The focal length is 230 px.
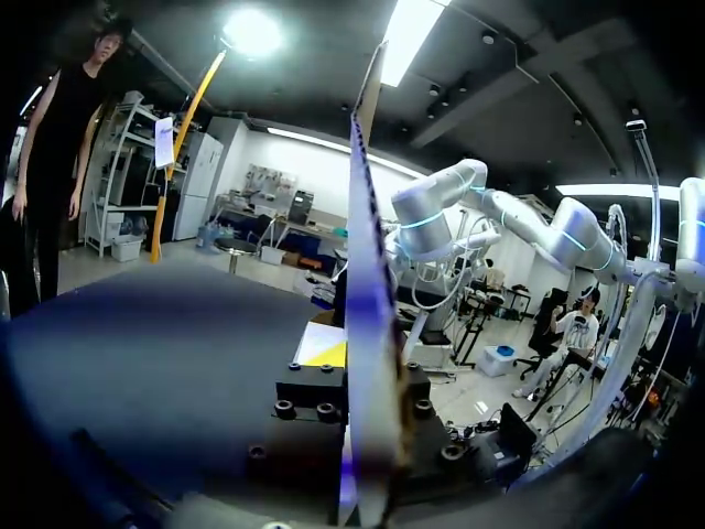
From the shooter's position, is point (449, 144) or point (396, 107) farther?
point (449, 144)

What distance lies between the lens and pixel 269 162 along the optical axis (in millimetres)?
4502

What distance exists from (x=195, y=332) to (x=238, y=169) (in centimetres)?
512.1

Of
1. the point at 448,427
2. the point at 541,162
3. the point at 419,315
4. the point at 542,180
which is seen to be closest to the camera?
the point at 448,427

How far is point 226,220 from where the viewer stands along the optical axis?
13.254ft

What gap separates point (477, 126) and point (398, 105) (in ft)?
4.63

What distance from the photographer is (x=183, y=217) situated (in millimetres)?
3075

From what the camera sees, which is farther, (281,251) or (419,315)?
(281,251)

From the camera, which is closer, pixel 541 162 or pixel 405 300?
pixel 405 300

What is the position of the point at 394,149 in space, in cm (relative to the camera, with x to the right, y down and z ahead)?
(86.2, -234.3, 454.7)

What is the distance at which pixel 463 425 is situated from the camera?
1143mm

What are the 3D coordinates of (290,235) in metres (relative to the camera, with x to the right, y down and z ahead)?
(-1.248, -0.457, 4.393)

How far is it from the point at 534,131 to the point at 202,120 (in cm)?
622.1

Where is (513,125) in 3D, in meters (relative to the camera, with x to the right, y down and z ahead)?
(2.454, -2.061, 2.515)

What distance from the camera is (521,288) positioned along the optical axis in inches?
210.61

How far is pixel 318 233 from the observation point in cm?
425.3

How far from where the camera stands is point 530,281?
5.48 m

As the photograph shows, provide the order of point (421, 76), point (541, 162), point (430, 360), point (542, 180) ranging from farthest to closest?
point (542, 180), point (541, 162), point (421, 76), point (430, 360)

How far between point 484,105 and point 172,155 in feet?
10.26

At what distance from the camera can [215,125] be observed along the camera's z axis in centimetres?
369.8

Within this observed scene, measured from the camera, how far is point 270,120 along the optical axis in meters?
4.15

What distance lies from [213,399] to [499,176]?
20.472 feet

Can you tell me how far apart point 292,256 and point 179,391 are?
405.6 centimetres
